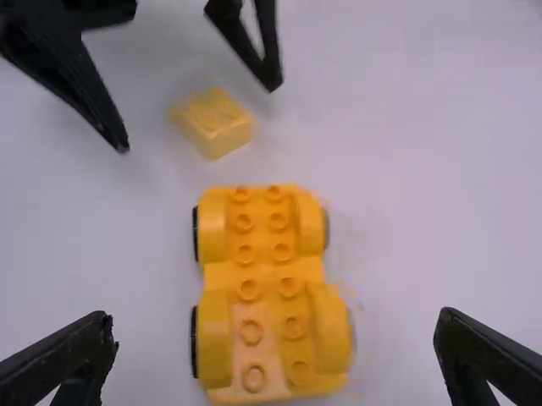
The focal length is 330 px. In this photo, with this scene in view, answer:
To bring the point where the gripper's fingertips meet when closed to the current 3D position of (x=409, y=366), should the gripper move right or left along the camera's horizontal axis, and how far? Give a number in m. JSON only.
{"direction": "right", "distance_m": 0.058}

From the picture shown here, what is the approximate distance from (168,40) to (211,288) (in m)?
0.224

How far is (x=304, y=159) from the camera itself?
20.5 cm

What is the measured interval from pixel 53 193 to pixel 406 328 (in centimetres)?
18.9

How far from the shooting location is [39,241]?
0.159 m

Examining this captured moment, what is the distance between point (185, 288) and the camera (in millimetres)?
152

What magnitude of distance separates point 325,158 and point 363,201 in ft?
0.122

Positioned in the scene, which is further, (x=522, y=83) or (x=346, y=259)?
(x=522, y=83)

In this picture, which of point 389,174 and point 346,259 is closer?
point 346,259

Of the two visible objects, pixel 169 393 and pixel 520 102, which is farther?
pixel 520 102

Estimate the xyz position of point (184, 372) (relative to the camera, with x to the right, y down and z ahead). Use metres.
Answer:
(-0.035, 0.066, 0.132)

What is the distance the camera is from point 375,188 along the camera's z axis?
19.7cm

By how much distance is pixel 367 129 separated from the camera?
0.743 ft

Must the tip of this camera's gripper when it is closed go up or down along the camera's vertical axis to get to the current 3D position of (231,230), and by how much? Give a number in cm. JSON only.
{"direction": "up", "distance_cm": 2.4}

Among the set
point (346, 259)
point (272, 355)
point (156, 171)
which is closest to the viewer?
point (272, 355)

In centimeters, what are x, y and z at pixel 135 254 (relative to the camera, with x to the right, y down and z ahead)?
(-6.6, 2.3, 15.9)

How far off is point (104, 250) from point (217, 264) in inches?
2.40

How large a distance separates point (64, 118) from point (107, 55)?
0.073 meters

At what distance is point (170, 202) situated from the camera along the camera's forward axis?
178 mm

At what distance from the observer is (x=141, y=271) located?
0.507 ft

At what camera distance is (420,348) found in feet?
0.478

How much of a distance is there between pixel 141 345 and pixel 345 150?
0.157 m

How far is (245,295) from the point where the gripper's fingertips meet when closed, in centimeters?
3.5

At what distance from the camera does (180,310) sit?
0.146 m

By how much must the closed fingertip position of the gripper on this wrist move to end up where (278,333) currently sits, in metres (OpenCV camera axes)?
(0.002, 0.013, 0.029)

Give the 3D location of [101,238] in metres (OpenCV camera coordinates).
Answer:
(-0.084, 0.016, 0.162)

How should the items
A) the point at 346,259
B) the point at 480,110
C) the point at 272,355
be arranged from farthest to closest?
the point at 480,110
the point at 346,259
the point at 272,355
